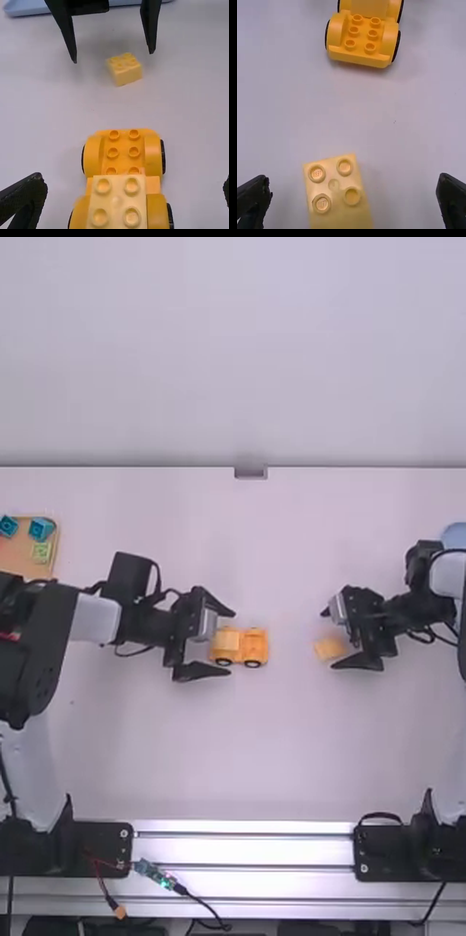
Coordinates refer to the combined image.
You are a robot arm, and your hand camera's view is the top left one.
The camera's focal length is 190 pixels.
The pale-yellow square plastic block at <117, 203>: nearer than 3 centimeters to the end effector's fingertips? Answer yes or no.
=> Yes.
